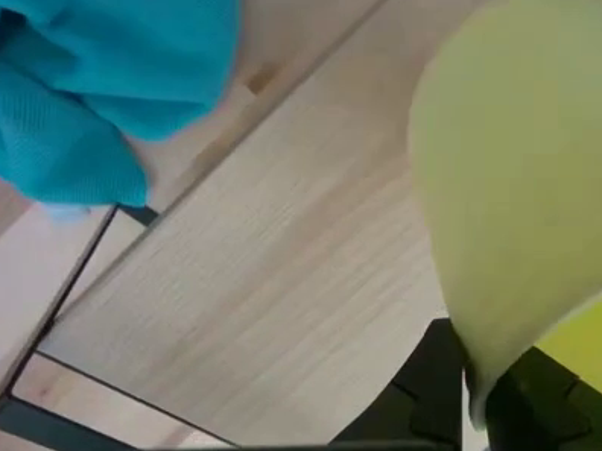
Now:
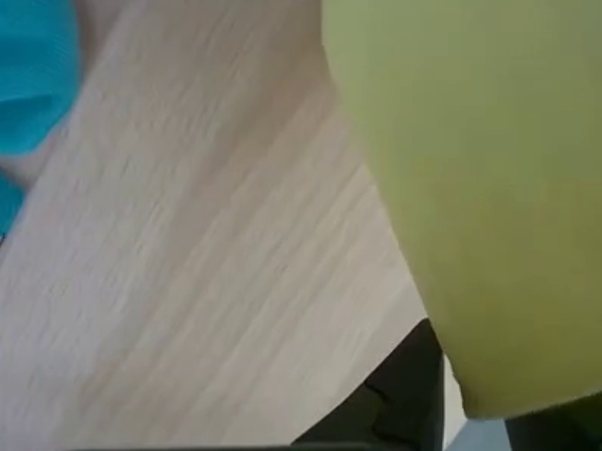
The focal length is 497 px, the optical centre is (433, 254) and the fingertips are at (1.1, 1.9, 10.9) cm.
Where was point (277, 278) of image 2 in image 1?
[350, 293]
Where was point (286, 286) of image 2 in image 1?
[355, 301]
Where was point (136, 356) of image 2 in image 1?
[224, 328]
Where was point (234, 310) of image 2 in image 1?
[309, 312]
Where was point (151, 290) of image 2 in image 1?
[255, 277]
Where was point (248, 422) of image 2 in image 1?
[282, 416]
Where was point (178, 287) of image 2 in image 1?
[276, 280]
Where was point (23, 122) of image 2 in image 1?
[168, 117]
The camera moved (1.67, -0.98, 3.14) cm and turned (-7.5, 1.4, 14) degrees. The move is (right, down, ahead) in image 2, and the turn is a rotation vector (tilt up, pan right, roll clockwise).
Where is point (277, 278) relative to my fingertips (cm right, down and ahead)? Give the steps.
In image 1: (350, 293)
Lens distortion: small
Without the rotation = (350, 293) rotated by (7.5, -1.4, -14) degrees = (342, 249)
Shift in x = 342 − 277 = 65 px
Pixels from centre = 342 − 433 = -91 px
Depth = (focal length × move right − pixels from centre × move ahead) / shift = (497 × 1.67 − (-91) × 3.14) / 65 = (829.99 − (-285.74)) / 65 = 1115.73 / 65 = 17.2 cm
Right of the camera = (x − centre x) × depth / focal length = (277 − 433) × 17.2 / 497 = -5.4 cm
Down from the camera = (y − centre y) × depth / focal length = (278 − 254) × 17.2 / 497 = 0.8 cm
From the fingertips = (right, down, depth) − fingertips = (-5.4, 0.8, 17.2) − (1.1, 1.9, 10.9) = (-6.5, -1.1, 6.3) cm
Between the fingers? no
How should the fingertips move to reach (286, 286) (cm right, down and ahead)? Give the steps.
In image 1: (355, 301)
Lens distortion: small
Without the rotation = (355, 301) rotated by (7.5, -1.4, -14) degrees = (349, 255)
Shift in x = 349 − 286 = 63 px
Pixels from centre = 349 − 433 = -84 px
Depth = (focal length × move right − pixels from centre × move ahead) / shift = (497 × 1.67 − (-84) × 3.14) / 63 = (829.99 − (-263.76)) / 63 = 1093.75 / 63 = 17.4 cm
Right of the camera = (x − centre x) × depth / focal length = (286 − 433) × 17.4 / 497 = -5.1 cm
Down from the camera = (y − centre y) × depth / focal length = (286 − 254) × 17.4 / 497 = 1.1 cm
From the fingertips = (right, down, depth) − fingertips = (-5.1, 1.1, 17.4) − (1.1, 1.9, 10.9) = (-6.2, -0.8, 6.5) cm
Between the fingers? no
